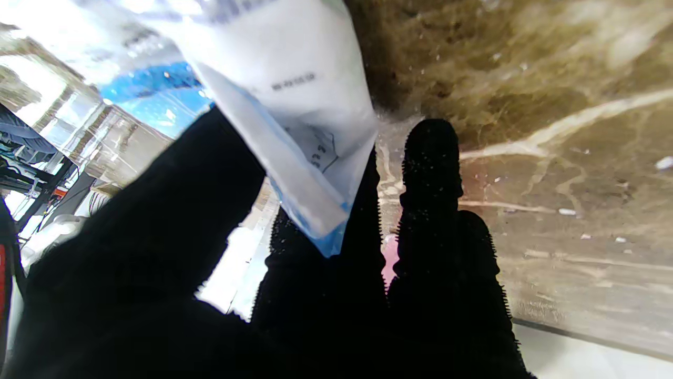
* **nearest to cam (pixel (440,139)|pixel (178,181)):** Pixel (178,181)
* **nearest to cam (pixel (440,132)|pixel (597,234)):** Pixel (440,132)
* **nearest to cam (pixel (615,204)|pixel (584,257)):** Pixel (615,204)
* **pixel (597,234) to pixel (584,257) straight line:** 39 millimetres
